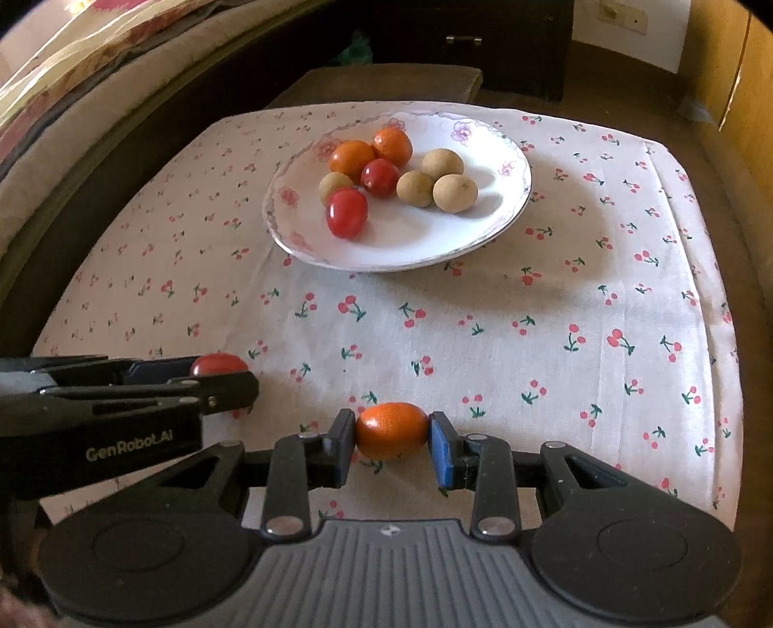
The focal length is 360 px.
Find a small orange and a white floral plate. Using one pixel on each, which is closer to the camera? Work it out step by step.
Small orange: at (387, 430), depth ≈ 13.2 cm
White floral plate: at (401, 236), depth ≈ 23.3 cm
Compare the depths: 13.2 < 23.3
Closer: small orange
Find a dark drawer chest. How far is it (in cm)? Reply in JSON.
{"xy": [516, 40], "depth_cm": 64.8}
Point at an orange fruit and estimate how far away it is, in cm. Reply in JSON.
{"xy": [352, 155], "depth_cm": 24.7}
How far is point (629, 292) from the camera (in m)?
0.191
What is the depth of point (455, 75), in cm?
38.7
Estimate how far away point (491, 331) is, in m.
0.197
